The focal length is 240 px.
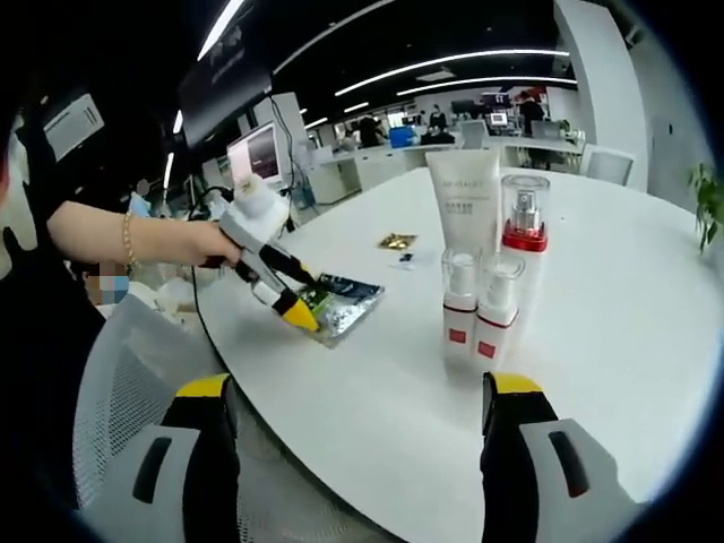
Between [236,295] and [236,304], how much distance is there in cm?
4.0

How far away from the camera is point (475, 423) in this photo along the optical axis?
157mm

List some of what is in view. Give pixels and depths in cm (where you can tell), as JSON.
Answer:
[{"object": "red collar", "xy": [522, 242], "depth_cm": 14.4}, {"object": "pouch", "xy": [346, 303], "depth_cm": 34.8}, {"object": "white table", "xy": [634, 328]}, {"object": "white tube", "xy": [463, 204], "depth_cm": 17.5}, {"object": "mesh chair", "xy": [119, 395]}]

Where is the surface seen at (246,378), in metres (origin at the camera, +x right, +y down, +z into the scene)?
(-0.147, 0.138, 0.265)

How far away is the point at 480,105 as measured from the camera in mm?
3662

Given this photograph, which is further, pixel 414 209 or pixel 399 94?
pixel 399 94

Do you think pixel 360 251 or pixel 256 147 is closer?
pixel 360 251

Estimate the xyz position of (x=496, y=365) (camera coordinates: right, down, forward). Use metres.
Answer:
(0.115, 0.079, 0.167)

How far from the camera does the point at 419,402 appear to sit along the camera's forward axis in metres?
0.19

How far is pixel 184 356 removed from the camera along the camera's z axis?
0.834ft

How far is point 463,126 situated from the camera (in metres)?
2.71

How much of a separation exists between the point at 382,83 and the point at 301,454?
6006 mm

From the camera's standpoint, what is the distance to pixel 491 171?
0.15m

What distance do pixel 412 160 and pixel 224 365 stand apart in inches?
108.64

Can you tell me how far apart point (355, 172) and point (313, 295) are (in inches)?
140.86

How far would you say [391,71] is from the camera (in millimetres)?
3721

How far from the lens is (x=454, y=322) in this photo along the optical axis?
0.580ft
